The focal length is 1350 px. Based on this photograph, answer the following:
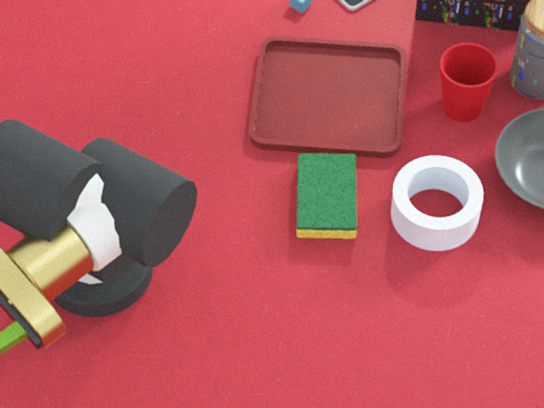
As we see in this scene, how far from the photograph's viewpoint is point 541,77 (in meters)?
1.735

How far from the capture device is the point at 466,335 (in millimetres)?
1584

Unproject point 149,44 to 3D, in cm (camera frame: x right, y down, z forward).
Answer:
(-16.7, -21.7, 184.2)

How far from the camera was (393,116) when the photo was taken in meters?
1.763

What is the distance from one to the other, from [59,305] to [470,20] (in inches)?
26.87

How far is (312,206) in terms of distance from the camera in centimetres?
166.0

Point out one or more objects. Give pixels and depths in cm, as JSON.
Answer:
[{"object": "sponge", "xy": [326, 195], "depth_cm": 166.8}]

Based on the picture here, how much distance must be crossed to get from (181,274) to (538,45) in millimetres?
528

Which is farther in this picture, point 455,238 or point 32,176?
point 455,238

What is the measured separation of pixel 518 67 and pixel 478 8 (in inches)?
4.79

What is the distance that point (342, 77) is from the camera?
5.909 ft

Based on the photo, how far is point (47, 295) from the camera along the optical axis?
1362 mm

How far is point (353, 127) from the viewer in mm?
1754

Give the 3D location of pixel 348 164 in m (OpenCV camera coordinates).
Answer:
(0.096, -0.050, 1.695)

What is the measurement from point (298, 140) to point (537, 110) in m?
0.306

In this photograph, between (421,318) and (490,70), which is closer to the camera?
(421,318)

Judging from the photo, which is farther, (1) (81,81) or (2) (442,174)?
(1) (81,81)

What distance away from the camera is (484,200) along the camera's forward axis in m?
1.691
